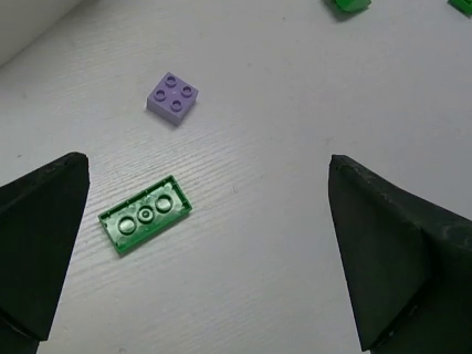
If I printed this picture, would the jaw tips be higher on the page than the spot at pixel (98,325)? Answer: yes
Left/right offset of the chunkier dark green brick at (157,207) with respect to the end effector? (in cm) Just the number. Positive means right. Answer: -4.4
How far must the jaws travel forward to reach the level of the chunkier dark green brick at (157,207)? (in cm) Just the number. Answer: 7.3
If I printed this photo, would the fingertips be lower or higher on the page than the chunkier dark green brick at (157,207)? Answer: higher
